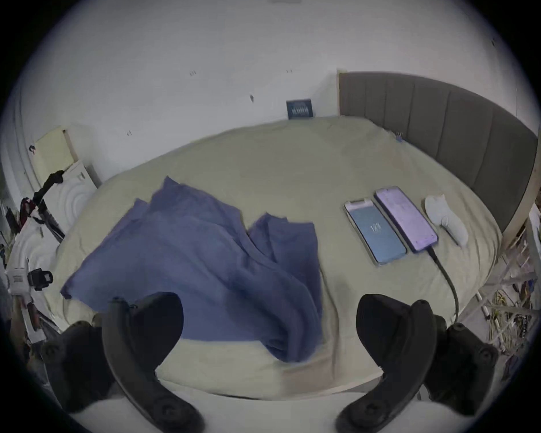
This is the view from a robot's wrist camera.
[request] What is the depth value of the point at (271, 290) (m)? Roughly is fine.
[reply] 0.20
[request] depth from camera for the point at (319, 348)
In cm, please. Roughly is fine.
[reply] 15
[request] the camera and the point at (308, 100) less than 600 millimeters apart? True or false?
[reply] False
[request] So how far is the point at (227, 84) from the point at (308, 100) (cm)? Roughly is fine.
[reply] 54
